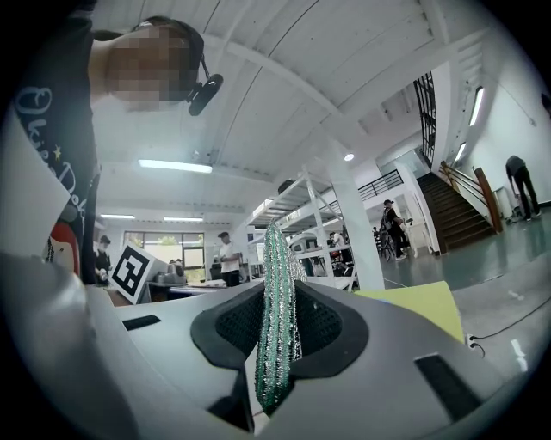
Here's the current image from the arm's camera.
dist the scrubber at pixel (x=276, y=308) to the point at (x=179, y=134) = 247 cm.
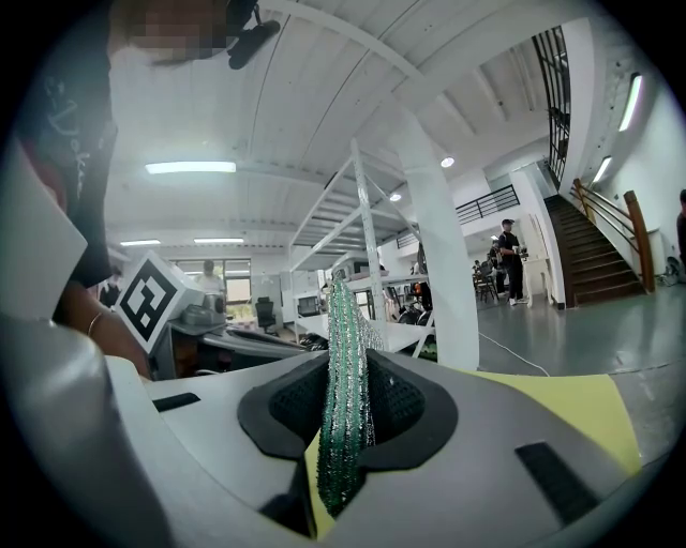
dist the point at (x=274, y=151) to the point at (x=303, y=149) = 39 cm.
